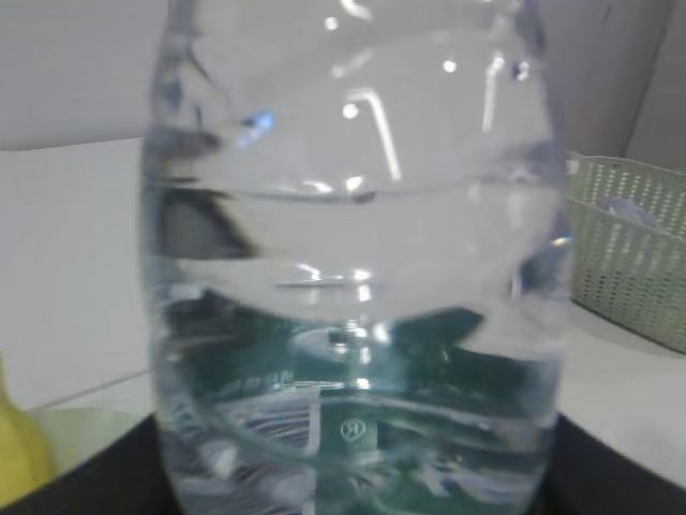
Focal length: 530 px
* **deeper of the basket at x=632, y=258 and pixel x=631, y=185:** pixel x=631, y=185
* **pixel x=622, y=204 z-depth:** 45.3 cm
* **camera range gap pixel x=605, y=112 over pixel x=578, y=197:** 99.1 cm
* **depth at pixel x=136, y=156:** 78.0 cm
